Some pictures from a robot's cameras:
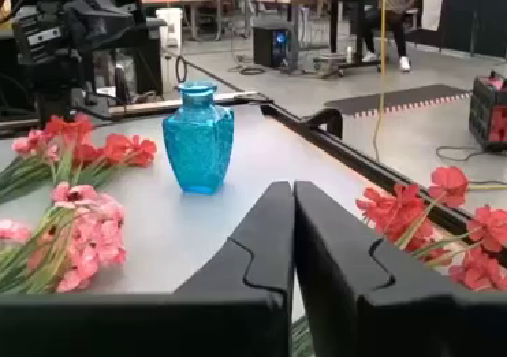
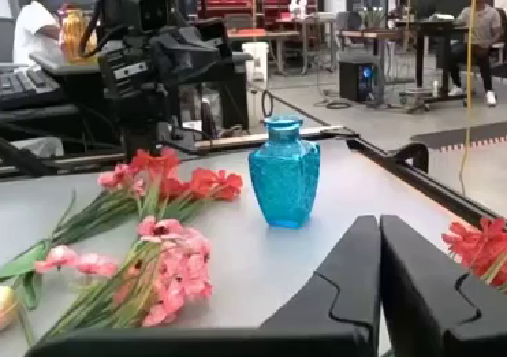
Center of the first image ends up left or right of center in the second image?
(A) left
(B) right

(B) right

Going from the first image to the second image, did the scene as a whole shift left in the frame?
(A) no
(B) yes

(A) no

